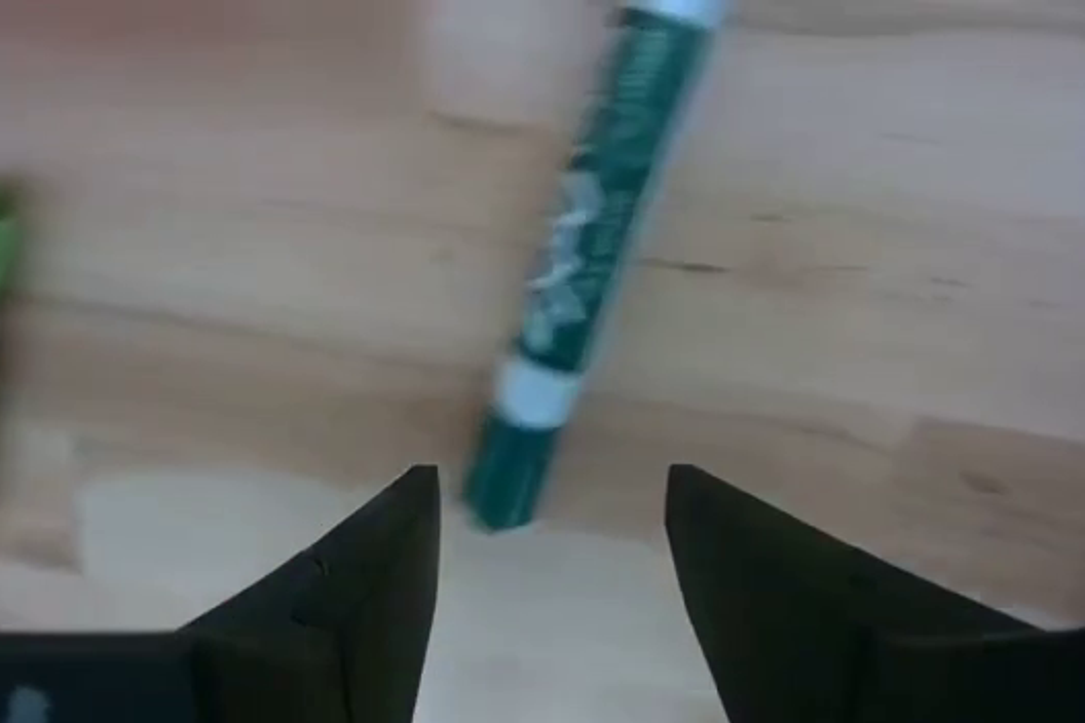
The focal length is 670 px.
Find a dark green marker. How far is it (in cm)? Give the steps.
Location: (580, 268)
Endpoints: (546, 242), (621, 271)
Size in pixels = √((621 − 546)² + (271 − 242)²) = 80 px
Real size ≈ 1.4 cm
Depth = focal length × real size ÷ size in pixels = 670 × 1.4 ÷ 80 = 11.7 cm
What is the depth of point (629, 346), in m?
0.135
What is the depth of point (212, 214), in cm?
13.7
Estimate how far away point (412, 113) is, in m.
0.126
